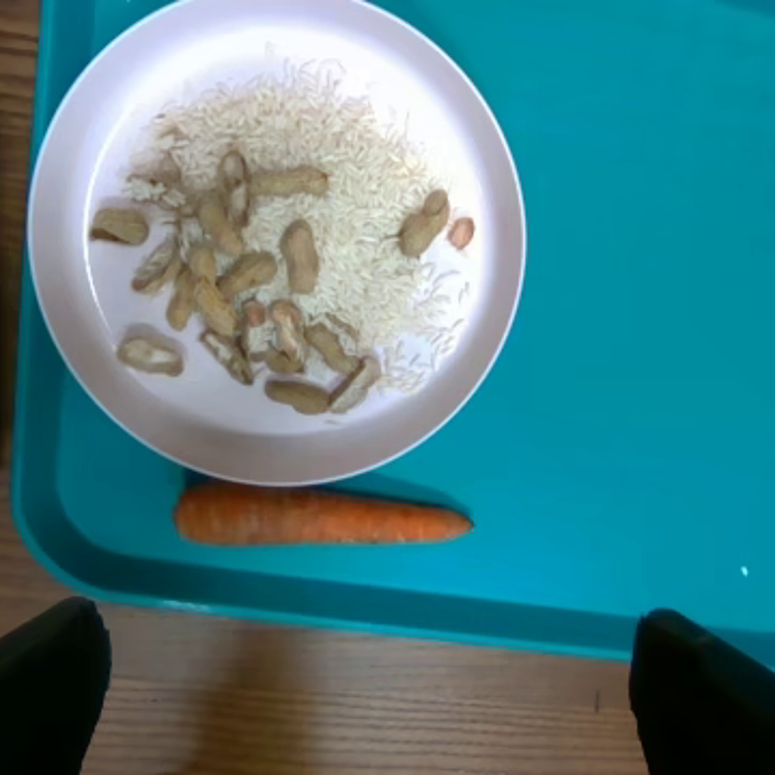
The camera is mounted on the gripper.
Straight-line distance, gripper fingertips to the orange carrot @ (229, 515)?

about 200 millimeters

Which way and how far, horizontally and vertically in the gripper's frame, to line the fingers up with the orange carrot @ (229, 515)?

58 millimeters to the left / 100 millimeters down

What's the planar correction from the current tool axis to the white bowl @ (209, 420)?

68 millimeters to the left / 69 millimeters down

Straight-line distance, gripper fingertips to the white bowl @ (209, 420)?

about 211 millimeters

